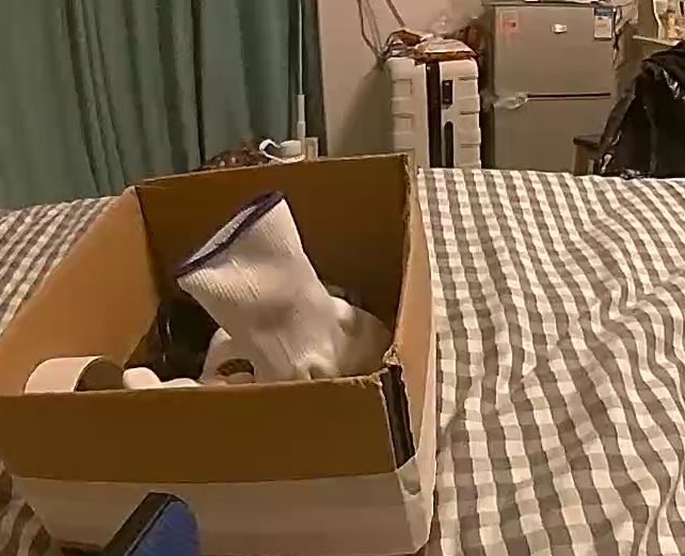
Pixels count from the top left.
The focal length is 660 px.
Where in the image can you see the small fridge? [551, 91]
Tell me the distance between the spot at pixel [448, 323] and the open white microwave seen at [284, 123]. I don't see the open white microwave anywhere in the frame.
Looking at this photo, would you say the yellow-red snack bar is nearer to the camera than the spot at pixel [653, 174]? I can't spot any yellow-red snack bar.
